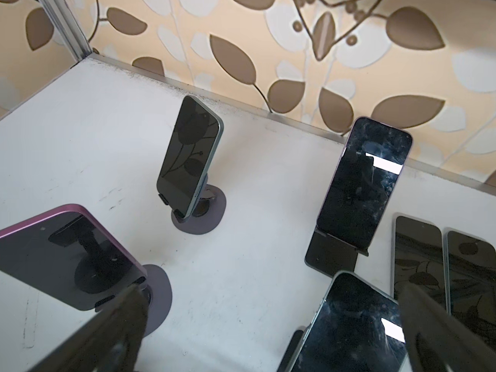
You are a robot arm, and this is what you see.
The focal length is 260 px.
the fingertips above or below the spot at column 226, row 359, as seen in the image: above
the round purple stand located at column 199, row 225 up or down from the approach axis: down
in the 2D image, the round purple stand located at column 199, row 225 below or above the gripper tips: above
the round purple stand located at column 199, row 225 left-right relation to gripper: left
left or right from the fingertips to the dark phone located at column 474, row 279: right
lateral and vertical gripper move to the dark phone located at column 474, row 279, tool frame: 28.9 cm to the right, 23.0 cm down
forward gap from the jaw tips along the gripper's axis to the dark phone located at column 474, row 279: 18.6 cm
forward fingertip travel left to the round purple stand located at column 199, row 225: 24.9 cm
